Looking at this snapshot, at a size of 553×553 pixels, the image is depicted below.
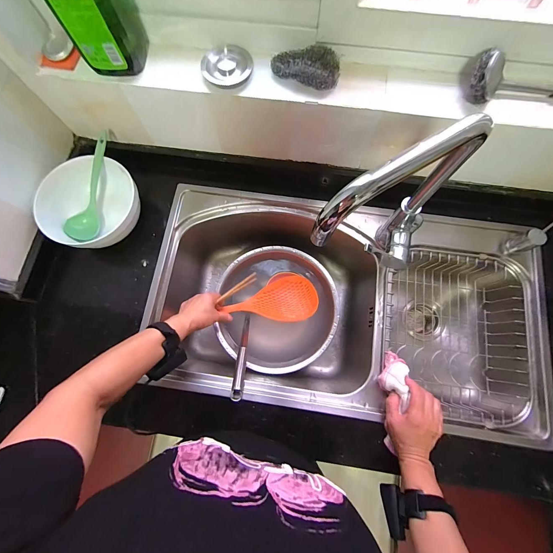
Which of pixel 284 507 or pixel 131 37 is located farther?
pixel 131 37

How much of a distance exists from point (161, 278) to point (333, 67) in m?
0.50

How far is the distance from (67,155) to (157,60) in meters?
0.31

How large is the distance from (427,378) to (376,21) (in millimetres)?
693

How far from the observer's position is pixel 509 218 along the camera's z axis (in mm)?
626

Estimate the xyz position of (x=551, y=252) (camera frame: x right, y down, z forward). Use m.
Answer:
(0.656, -0.057, 0.651)

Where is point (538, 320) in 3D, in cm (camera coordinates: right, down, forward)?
(53.2, 9.0, 55.4)

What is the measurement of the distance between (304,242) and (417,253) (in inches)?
12.41

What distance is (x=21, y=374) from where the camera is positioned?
528 mm

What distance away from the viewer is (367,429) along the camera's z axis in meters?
0.50

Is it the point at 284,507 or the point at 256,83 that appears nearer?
the point at 284,507

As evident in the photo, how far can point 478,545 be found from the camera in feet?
1.92

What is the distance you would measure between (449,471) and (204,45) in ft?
2.87

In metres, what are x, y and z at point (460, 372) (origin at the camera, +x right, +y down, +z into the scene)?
(0.440, 0.231, 0.650)

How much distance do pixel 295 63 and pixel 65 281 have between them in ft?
2.04

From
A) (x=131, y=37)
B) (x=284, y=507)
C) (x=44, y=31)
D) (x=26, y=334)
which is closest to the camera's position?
(x=284, y=507)

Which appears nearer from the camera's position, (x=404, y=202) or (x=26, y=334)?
(x=404, y=202)

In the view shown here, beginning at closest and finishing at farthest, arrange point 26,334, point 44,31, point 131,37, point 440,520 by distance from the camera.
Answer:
point 440,520 < point 131,37 < point 44,31 < point 26,334

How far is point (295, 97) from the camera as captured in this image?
44.9cm

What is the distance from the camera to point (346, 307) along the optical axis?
2.436ft

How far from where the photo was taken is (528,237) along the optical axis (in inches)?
21.50

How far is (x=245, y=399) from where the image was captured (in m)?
0.52

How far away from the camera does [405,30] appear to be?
402 mm
